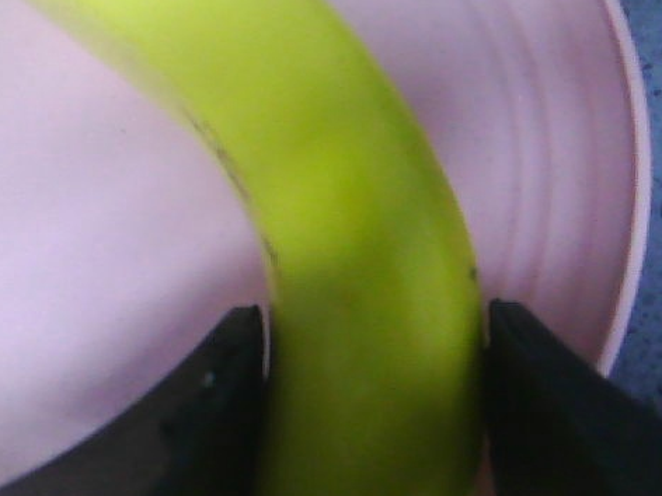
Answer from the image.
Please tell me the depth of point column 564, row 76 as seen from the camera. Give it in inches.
5.7
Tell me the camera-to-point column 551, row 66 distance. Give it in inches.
5.7
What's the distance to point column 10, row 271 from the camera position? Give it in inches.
6.0
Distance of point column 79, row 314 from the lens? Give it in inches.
5.9
